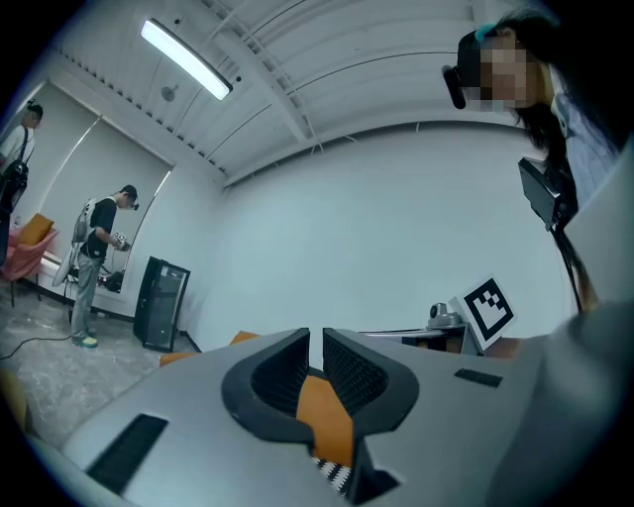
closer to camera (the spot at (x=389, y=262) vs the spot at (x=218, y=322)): spot at (x=389, y=262)
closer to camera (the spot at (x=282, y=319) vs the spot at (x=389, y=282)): spot at (x=389, y=282)
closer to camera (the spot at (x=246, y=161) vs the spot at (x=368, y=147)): spot at (x=368, y=147)
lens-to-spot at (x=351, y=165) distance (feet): 4.3
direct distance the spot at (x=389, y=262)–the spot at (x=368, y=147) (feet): 4.0
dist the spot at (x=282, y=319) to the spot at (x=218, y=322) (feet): 3.1
